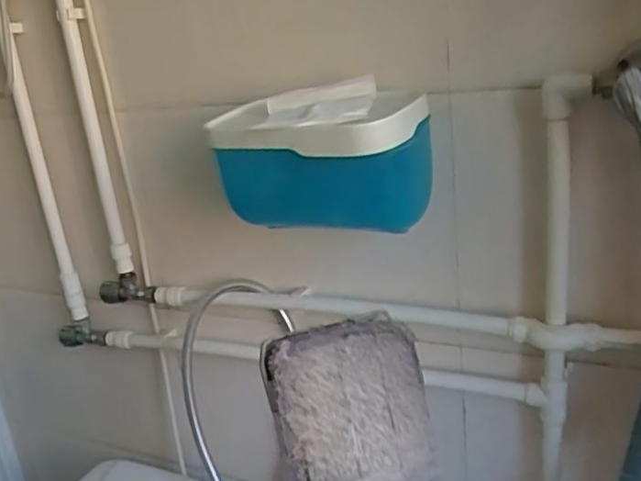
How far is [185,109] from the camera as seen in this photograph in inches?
33.19

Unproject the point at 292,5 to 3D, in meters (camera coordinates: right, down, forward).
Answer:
(-0.059, -0.487, 1.321)

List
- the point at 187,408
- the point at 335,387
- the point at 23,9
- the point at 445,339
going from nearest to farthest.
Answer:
the point at 335,387 → the point at 445,339 → the point at 23,9 → the point at 187,408

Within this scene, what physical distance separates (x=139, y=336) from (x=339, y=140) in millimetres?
566

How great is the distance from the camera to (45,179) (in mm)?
1015

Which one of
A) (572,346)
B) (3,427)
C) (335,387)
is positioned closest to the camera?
(335,387)

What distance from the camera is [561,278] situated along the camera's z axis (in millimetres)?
657

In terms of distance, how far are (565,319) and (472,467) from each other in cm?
28.0

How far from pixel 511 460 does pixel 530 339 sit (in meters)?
0.21

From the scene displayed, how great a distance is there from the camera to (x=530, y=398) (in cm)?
71.3

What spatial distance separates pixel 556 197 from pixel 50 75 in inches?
29.03

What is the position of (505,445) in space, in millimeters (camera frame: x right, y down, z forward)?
(232, 257, 795)

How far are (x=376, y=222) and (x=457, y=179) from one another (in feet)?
0.39

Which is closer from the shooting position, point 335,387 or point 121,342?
point 335,387

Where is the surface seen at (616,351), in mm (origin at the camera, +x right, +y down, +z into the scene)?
(302, 113, 647)

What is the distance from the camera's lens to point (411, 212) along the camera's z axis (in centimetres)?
65.3

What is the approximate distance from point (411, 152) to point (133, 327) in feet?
1.99

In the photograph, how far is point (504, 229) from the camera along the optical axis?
709 mm

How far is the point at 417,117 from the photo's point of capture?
0.61 m

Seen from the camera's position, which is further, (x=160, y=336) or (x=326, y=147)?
(x=160, y=336)

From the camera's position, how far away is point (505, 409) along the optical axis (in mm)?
766

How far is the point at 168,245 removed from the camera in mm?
1044
